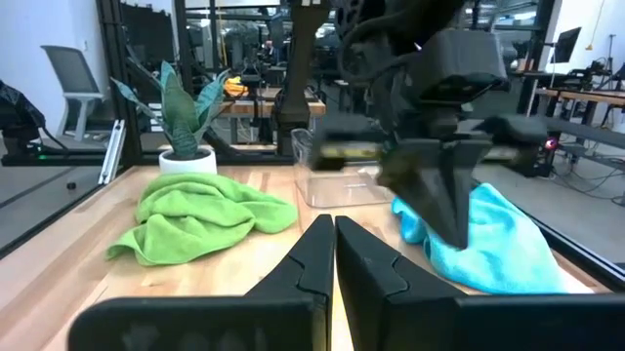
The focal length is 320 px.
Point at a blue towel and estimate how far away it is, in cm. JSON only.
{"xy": [506, 264], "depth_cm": 37.7}
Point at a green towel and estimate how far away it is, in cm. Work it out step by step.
Position in the image: (200, 210)
Edges: (137, 221), (296, 213)
Span in the image = sqrt((296 - 137)^2 + (221 - 213)^2) = 159 px
Real span ≈ 22.5 cm
Distance = focal length * real span / span in the image = 320 * 22.5 / 159 = 45.3 cm
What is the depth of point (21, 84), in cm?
294.1
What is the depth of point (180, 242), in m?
0.40
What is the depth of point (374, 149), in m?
0.24
